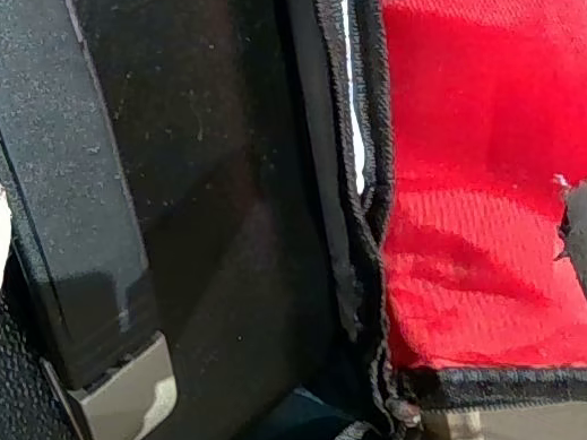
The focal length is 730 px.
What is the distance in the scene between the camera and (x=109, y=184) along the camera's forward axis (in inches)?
5.42

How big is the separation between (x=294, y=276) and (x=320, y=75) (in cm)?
6.1

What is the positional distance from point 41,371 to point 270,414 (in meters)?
0.090

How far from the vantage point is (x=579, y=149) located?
0.677ft

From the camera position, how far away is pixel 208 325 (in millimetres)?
198

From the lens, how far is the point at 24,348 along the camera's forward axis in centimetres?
15.3

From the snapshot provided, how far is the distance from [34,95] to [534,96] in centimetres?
13.7

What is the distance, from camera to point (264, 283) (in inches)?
8.27

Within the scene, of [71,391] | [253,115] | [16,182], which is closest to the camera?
[16,182]

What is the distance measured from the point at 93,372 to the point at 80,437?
2.0 centimetres

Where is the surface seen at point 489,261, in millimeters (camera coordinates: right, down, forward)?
(59, 13, 225)

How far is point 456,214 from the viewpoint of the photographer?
0.222m

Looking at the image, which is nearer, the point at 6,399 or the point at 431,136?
the point at 6,399

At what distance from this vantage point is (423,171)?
219 millimetres

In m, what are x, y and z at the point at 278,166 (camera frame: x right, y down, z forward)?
(-0.004, -0.015, 0.204)

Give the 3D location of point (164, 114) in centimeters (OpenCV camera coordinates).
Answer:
(-3.1, -2.5, 17.1)

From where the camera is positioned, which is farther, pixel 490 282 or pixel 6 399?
pixel 490 282

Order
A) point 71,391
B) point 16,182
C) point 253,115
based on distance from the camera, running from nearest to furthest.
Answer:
1. point 16,182
2. point 71,391
3. point 253,115

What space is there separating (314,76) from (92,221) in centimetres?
8.5

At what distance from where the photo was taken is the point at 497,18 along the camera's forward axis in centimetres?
19.6

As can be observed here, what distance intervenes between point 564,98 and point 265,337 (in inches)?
4.21

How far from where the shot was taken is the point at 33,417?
160mm

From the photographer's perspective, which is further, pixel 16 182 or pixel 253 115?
pixel 253 115
